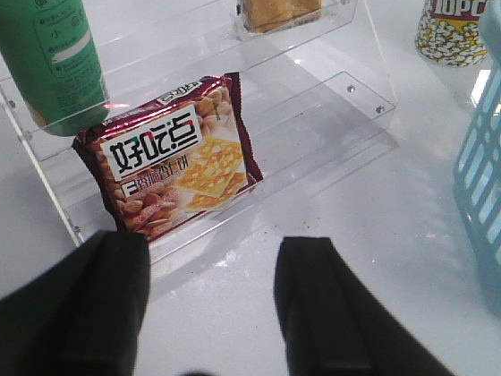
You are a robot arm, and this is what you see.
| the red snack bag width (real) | 13.7 centimeters. |
